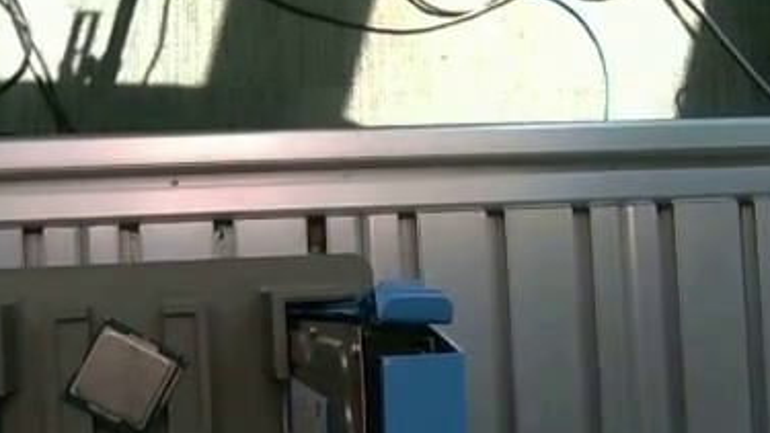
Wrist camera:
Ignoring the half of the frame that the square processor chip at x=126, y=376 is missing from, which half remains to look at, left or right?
left

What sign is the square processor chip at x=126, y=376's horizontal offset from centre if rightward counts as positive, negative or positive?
negative

